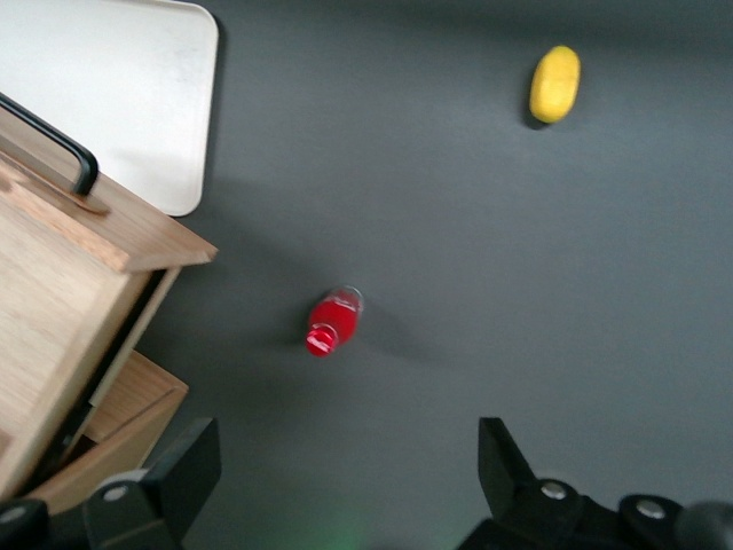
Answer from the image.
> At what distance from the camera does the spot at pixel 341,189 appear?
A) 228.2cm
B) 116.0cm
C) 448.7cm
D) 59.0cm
D
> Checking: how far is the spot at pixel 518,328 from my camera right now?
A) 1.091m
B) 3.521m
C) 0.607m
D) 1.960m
C
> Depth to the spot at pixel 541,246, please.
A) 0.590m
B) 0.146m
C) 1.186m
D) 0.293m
A
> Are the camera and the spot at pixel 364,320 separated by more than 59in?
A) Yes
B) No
B
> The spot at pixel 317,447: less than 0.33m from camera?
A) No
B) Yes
A
